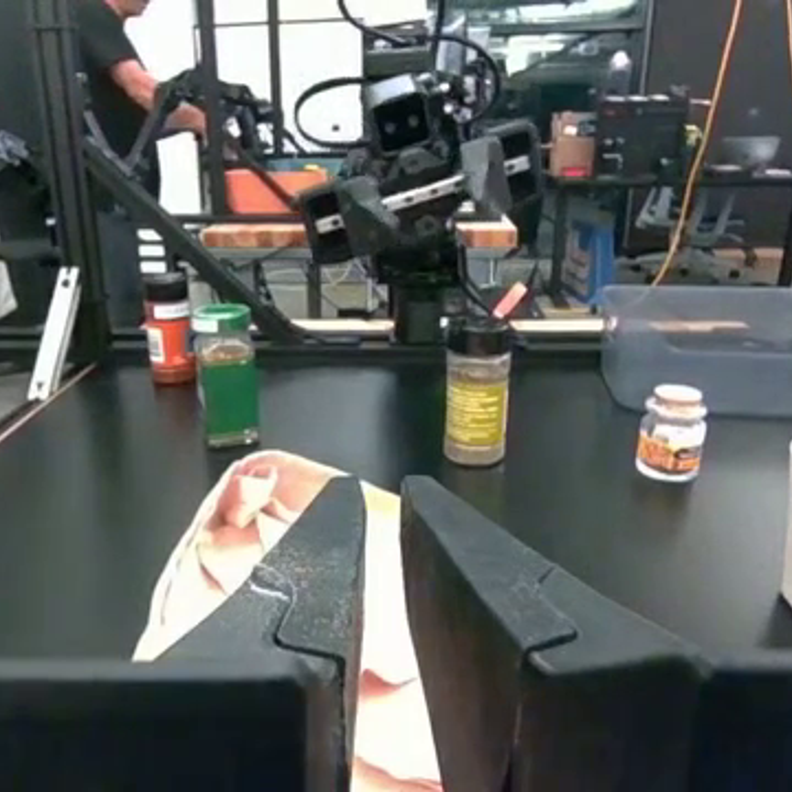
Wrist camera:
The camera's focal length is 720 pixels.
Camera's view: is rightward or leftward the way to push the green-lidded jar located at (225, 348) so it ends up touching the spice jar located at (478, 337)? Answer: rightward
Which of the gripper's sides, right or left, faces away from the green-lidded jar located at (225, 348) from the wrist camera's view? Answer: right
